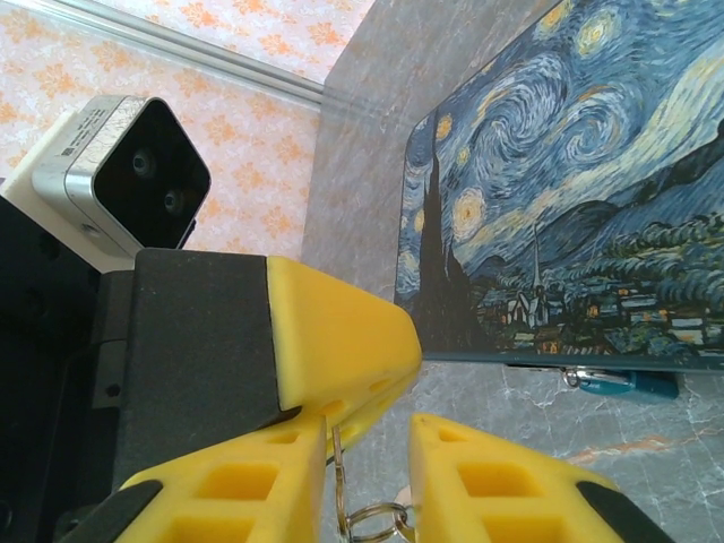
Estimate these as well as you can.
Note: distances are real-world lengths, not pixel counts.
pixel (x=432, y=48) ↔ pixel (x=140, y=284) distance - 39.7 centimeters
farther from camera (pixel (x=140, y=284) vs pixel (x=432, y=48)) - pixel (x=432, y=48)
lens-to-pixel (x=334, y=157) distance - 64.3 centimeters
pixel (x=665, y=264) camera depth - 10.8 centimeters
pixel (x=514, y=169) range from camera - 16.4 centimeters
pixel (x=223, y=225) camera distance - 74.8 centimeters
